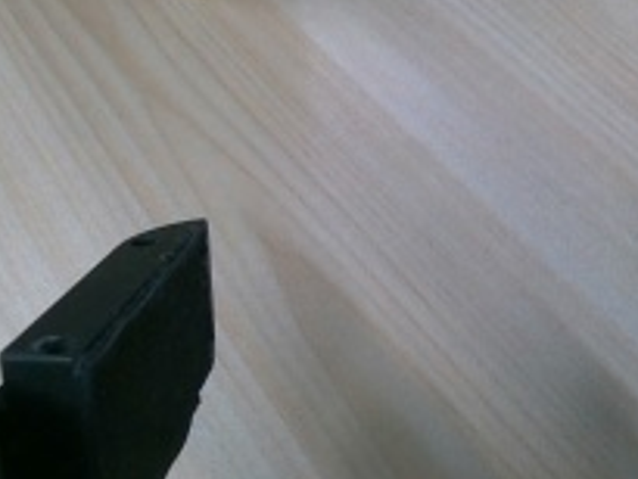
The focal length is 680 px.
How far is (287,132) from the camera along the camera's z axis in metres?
0.156

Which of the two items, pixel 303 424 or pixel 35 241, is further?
pixel 35 241

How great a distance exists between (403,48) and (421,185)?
37 millimetres

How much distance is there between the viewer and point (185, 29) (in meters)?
0.173

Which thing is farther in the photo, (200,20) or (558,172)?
(200,20)

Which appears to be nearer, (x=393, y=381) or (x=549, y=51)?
(x=393, y=381)

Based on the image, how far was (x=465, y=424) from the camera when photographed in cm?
12.6

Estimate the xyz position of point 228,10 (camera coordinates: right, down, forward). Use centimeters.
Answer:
(-2.3, -5.8, 17.3)

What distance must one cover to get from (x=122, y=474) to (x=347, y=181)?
3.50 inches

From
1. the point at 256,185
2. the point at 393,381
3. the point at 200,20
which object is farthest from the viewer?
the point at 200,20

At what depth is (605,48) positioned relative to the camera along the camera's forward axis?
15.1cm

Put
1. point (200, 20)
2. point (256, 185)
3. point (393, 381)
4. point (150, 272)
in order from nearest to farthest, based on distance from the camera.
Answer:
point (150, 272), point (393, 381), point (256, 185), point (200, 20)

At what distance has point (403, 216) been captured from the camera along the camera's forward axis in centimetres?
14.3

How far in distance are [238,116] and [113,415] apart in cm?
10.2

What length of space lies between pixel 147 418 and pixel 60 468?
1.2cm

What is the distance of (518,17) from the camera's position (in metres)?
0.158

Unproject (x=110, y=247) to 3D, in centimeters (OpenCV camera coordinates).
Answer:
(-4.4, 0.1, 15.2)

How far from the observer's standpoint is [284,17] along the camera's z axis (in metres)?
0.169

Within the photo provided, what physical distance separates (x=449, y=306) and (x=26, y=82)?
0.390 feet

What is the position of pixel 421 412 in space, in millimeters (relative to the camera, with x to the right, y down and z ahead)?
(20, 33, 128)

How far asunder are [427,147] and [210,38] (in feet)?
0.207

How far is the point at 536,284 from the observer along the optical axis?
0.133 meters

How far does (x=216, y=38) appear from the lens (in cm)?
17.0
